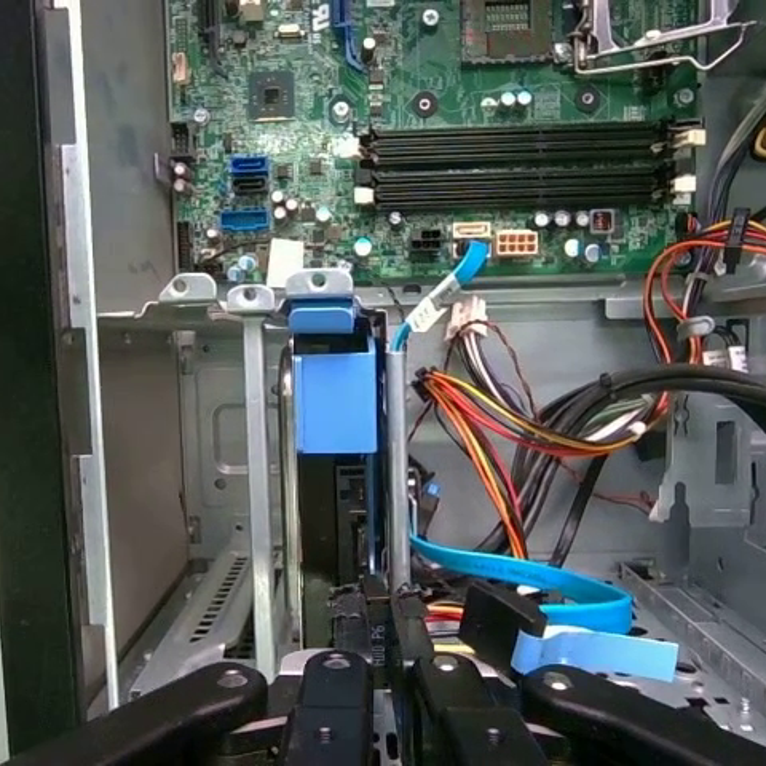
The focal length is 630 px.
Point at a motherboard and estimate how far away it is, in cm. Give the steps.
Position in the image: (361, 136)
Endpoints: (173, 143), (698, 143)
Size in the image = 698 - 173 = 525 px
Physical size ~ 23.4 cm
Depth = focal length * physical size / size in the image = 630 * 23.4 / 525 = 28.1 cm
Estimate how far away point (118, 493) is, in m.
0.228
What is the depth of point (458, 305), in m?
0.302
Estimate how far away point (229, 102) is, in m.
0.297
